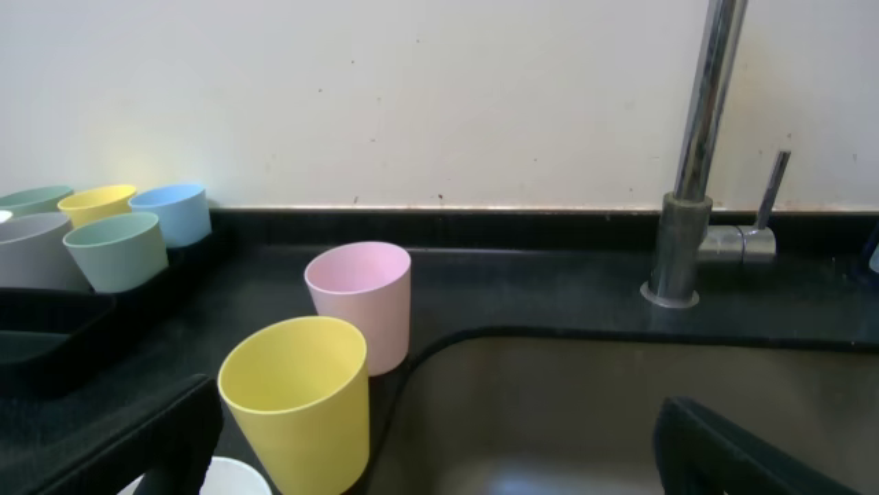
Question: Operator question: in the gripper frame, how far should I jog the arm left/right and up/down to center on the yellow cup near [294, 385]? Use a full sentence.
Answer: In the gripper frame, pointing the fingers straight at the yellow cup near [294, 385] calls for a shift of 8.5 centimeters to the left and 11.5 centimeters down.

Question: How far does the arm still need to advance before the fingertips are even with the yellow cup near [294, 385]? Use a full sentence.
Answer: The approach-axis offset between the TCP and the yellow cup near [294, 385] is 12.1 centimeters.

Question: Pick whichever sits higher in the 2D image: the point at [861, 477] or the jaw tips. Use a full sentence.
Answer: The jaw tips are higher in the 2D image.

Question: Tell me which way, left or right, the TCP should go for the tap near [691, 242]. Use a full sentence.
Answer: Relative to my fingers, the tap near [691, 242] is on my right.

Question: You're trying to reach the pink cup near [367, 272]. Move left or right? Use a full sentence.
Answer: In this image, the pink cup near [367, 272] sits on the gripper's left.

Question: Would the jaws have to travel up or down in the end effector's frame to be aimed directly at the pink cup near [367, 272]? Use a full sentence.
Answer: In gripper coordinates, pointing straight at the pink cup near [367, 272] requires the gripper to move down.

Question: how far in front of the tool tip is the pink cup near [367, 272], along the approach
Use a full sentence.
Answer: The along-axis distance from the fingertips to the pink cup near [367, 272] works out to 22.8 centimeters.

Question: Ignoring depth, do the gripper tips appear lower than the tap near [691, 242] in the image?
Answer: Yes.

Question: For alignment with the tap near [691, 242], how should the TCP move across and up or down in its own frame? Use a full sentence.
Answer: To center the tap near [691, 242] on the tool axis, the gripper moves 20.2 centimeters to the right and 9.0 centimeters down.

